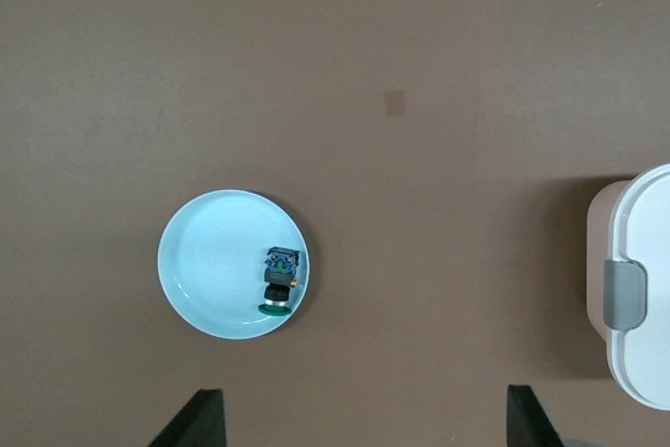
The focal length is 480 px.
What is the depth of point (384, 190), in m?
0.579
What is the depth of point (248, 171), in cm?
57.9
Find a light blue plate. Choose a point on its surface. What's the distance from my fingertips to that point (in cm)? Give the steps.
Where the fingertips would meet: pixel (368, 395), depth ≈ 16.4 cm
Light blue plate: pixel (215, 245), depth ≈ 58.8 cm
Forward = object depth - fingertip depth = 58.8 - 16.4 = 42.4 cm
Right of the fingertips ≈ -21.6 cm
Down from the fingertips ≈ -2.4 cm
Straight-line distance = √(forward² + right² + down²) = √(42.4² + (-21.6)² + (-2.4)²) = 47.6 cm
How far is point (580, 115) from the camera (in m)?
0.566
